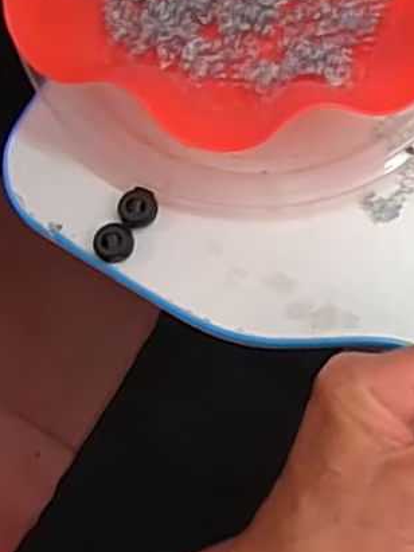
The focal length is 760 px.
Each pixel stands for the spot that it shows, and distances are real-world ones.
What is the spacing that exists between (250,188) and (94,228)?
0.243 feet

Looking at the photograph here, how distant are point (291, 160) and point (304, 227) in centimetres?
3.3

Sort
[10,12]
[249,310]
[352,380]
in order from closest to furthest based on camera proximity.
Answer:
[352,380]
[10,12]
[249,310]

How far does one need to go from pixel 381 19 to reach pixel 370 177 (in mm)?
73

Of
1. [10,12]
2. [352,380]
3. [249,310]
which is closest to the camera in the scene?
[352,380]

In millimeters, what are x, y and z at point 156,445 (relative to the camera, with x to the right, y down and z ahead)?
(-34, 116, 551)

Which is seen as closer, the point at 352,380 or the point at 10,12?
the point at 352,380

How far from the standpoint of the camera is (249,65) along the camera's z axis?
34.7 centimetres

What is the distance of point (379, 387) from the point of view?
27.1 centimetres

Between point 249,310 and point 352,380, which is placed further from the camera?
point 249,310

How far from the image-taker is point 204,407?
56.3 cm

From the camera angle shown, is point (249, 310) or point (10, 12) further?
point (249, 310)

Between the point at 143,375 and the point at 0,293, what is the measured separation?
2.363 feet

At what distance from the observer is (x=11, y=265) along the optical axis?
120.3 cm

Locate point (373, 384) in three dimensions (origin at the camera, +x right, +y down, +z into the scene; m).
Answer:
(0.059, 0.038, 0.271)

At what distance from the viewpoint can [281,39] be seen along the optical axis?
0.354m

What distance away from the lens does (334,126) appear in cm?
35.3

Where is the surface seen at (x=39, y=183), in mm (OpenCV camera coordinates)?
(-78, -44, 360)

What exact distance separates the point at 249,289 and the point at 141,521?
0.860ft

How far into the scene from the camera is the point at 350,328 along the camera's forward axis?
33.9 cm

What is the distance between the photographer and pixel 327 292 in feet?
1.125

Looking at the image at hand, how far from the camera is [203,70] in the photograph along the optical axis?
1.133ft

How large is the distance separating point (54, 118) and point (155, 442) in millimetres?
272
